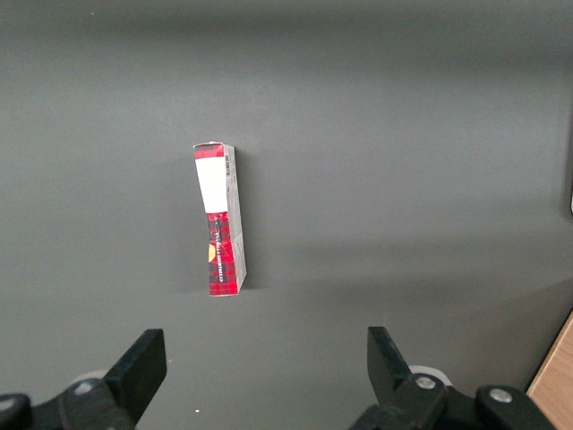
What distance separates point <268, 95> from point <206, 97>, in cm? Reply in plain English.
Answer:
Between point <268, 95> and point <206, 97>, the distance is 9.0 cm.
Please report the distance between the lens and point <456, 404>. (in cm) Reply in plain English.
Answer:
The depth of point <456, 404> is 9.7 cm.
How far is point <119, 51> from where the picture was taken, in cm? Reply in plain English.
Answer:
Measured from the camera, point <119, 51> is 49.0 cm away.
Along the viewing direction, how far away is point <306, 348>, in cm? Reply in plain English.
Answer:
The estimated depth of point <306, 348> from the camera is 57.9 cm.
Distance, point <456, 404> to point <119, 51>, in cm? Reply in plain English.
Answer:
Measured point to point, point <456, 404> and point <119, 51> are 56.7 cm apart.
Give the 3D distance separating point <306, 348> and point <406, 79>. (in cm) Reply in plain English.
Answer:
The Euclidean distance from point <306, 348> to point <406, 79> measures 44.6 cm.
Estimate the camera's range to point <206, 97>. (in cm) Reply in plain English.
Answer:
Along the camera's viewing axis, point <206, 97> is 50.2 cm out.
Checking: how far is point <406, 79> from my camera right now, in cm? Reply in plain English.
Answer:
The camera sees point <406, 79> at a depth of 49.6 cm.
